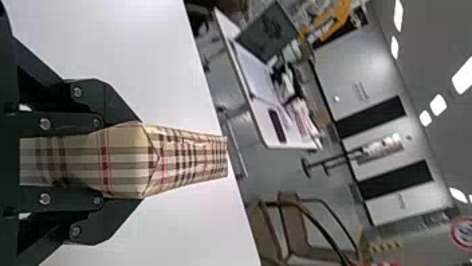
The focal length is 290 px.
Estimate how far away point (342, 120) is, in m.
9.453
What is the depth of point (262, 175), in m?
3.089
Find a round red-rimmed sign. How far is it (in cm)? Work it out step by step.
Position in the image: (471, 234)
Endpoints: (470, 216), (470, 250)
Size in pixels = 250 - 216 = 34 px
Physical size ≈ 44.7 cm
Depth = focal length × physical size / size in pixels = 290 × 44.7 / 34 = 381.3 cm
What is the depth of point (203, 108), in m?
0.527
